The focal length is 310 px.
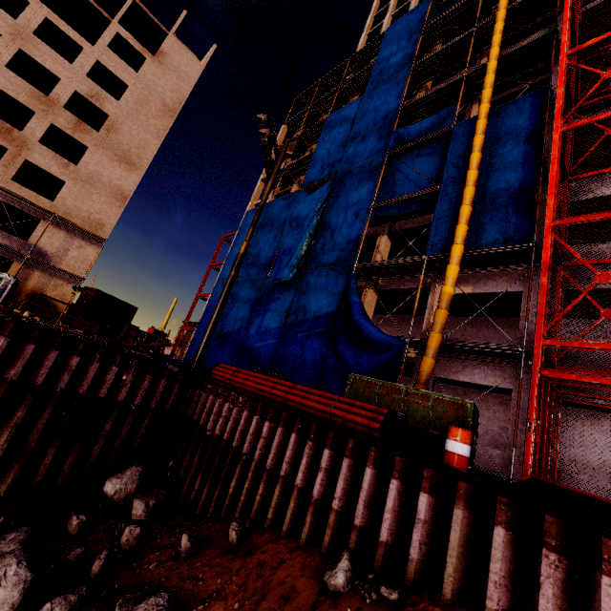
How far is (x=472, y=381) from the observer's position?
1219 cm

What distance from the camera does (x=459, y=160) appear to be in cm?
1486

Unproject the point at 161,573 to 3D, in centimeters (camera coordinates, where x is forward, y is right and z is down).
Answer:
(589, -277, 516)

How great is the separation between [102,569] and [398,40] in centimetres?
3381

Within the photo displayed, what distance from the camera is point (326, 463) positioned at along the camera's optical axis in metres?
6.00

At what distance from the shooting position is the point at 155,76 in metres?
32.1

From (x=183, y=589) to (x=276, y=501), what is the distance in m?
2.07

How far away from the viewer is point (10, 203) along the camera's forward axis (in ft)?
80.5

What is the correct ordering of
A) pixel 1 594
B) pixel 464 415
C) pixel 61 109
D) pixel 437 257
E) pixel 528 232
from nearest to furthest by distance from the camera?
pixel 1 594, pixel 464 415, pixel 528 232, pixel 437 257, pixel 61 109

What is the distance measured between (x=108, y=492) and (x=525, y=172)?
17871mm

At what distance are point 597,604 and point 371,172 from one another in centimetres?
1979

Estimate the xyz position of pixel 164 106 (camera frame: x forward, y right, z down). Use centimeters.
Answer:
(3275, -1510, -2134)

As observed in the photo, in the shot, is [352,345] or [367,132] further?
[367,132]

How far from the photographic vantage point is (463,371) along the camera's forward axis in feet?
41.2

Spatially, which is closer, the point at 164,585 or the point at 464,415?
the point at 164,585

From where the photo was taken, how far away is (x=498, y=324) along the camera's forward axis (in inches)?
635

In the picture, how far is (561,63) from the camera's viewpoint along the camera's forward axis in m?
12.0

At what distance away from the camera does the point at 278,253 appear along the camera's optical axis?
73.1 ft

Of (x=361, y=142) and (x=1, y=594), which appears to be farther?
(x=361, y=142)

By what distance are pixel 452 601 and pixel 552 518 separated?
1687 millimetres

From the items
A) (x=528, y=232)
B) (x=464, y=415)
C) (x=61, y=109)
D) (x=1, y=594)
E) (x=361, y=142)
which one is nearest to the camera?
(x=1, y=594)

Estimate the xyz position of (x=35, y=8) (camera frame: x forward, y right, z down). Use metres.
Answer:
(25.66, -22.65, -24.97)

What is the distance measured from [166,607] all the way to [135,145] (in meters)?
36.6
